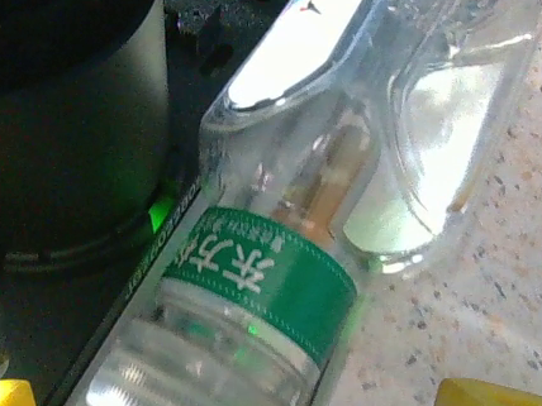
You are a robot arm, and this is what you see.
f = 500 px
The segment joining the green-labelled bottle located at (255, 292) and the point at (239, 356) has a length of 1.2 cm.
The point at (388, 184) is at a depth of 13.1 cm.
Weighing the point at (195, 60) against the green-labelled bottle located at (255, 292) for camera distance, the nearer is the green-labelled bottle located at (255, 292).
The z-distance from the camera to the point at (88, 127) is 8.5 cm.
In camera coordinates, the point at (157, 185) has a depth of 12.9 cm.
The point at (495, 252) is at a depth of 14.6 cm.
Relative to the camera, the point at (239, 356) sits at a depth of 9.2 cm.
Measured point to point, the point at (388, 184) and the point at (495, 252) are 4.2 cm apart.
